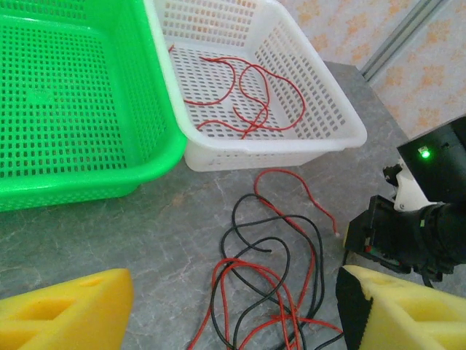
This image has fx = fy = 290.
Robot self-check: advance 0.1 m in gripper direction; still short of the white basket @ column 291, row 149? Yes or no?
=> Yes.
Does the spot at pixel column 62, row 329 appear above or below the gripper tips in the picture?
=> The spot at pixel column 62, row 329 appears below the gripper tips in the picture.
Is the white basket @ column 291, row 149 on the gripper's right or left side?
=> Going by the photo, right.
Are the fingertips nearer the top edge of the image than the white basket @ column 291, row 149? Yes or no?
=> No.
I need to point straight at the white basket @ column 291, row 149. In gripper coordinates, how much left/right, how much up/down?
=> Move the gripper 0.063 m right and 0.039 m down.
